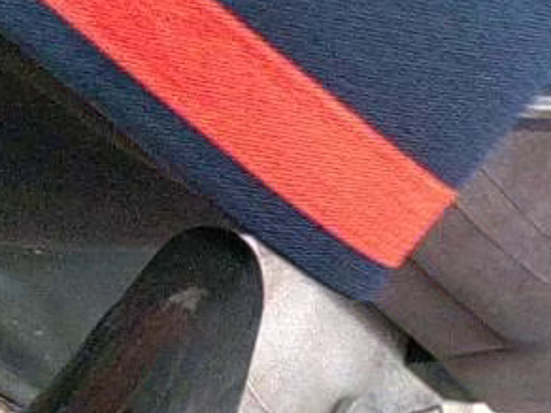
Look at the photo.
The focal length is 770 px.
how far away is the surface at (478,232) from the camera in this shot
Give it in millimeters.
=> 789 millimeters.
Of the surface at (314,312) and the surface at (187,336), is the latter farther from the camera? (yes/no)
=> No.
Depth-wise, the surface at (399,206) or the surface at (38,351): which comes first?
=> The surface at (399,206).
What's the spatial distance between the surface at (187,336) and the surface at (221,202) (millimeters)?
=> 22 millimeters.
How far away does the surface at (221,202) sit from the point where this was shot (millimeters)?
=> 91 millimeters.
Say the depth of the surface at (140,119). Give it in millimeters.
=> 89 millimeters.
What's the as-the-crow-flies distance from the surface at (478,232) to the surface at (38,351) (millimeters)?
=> 544 millimeters.
